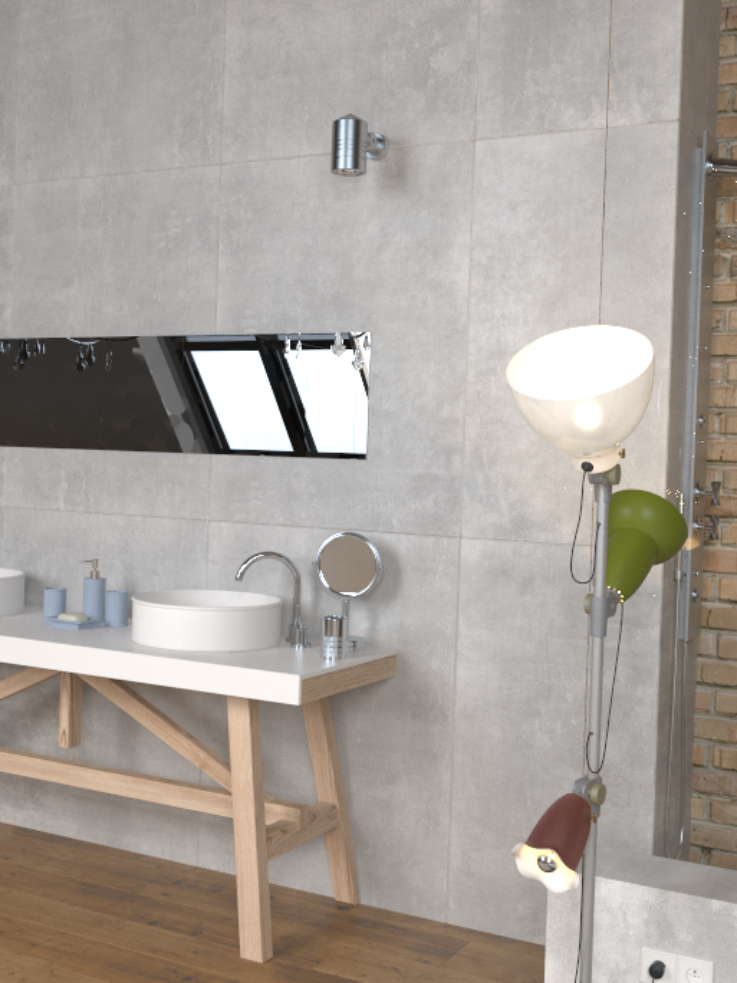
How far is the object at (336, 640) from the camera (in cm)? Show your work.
Edge pixels: (334, 614), (334, 660)
True size ≈ 12.6 cm
Size in pixels = 660 − 614 = 46 px
Focal length ≈ 1270 px
Distance from the camera = focal length × true size / size in pixels = 1270 × 12.6 / 46 = 347.9 cm
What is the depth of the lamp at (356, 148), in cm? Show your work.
Edge pixels: (353, 114), (353, 175)
True size ≈ 17.6 cm
Size in pixels = 175 − 114 = 61 px
Distance from the camera = focal length × true size / size in pixels = 1270 × 17.6 / 61 = 366.4 cm
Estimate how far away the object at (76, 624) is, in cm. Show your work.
Edge pixels: (44, 621), (101, 626)
True size ≈ 17.9 cm
Size in pixels = √((101 − 44)² + (626 − 621)²) = 57 px
Distance from the camera = focal length × true size / size in pixels = 1270 × 17.9 / 57 = 398.8 cm
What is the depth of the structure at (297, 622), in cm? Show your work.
Edge pixels: (241, 563), (308, 644)
True size ≈ 31.0 cm
Size in pixels = √((308 − 241)² + (644 − 563)²) = 105 px
Distance from the camera = focal length × true size / size in pixels = 1270 × 31.0 / 105 = 375.0 cm
